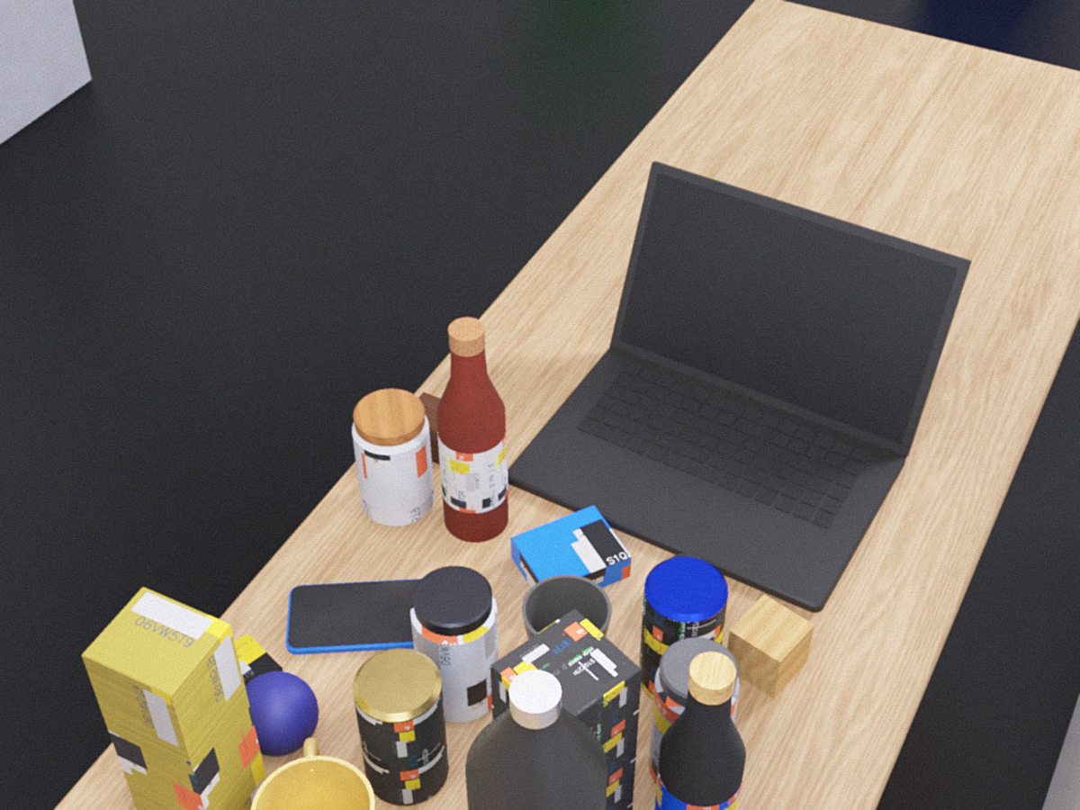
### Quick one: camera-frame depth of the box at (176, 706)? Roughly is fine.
The depth is 1.0 m.

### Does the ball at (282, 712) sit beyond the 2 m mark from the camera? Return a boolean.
False

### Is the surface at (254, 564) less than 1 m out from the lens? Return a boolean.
False

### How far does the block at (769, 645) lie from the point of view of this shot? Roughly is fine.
Looks like 1.2 m.

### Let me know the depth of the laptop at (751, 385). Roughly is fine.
Maybe 1.5 m.

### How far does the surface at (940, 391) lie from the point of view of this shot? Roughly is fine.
Close to 1.5 m.

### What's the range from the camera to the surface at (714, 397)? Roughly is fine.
Estimated at 1.5 m.

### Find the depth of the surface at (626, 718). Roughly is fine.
1.0 m from the camera.

